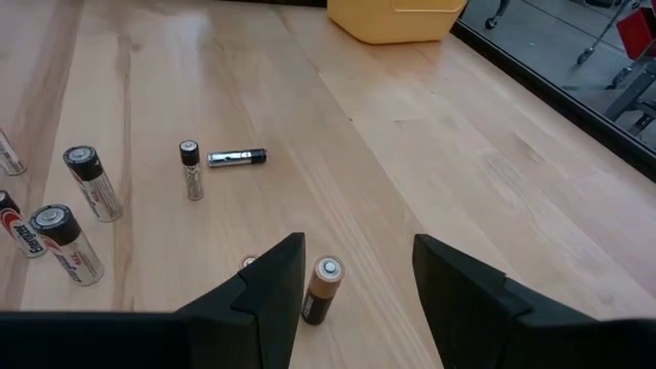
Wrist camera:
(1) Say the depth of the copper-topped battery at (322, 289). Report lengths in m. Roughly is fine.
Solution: Estimated at 0.15 m.
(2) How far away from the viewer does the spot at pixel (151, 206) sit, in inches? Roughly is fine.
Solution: Somewhere near 8 in.
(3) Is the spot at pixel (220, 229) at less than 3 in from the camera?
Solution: no
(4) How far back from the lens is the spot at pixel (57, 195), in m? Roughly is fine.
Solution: It's roughly 0.20 m from the lens.
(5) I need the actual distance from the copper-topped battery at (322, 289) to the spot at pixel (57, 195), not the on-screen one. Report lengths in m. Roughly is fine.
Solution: Roughly 0.18 m in a straight line.
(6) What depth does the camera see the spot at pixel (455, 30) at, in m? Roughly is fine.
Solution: I'd say 0.56 m.
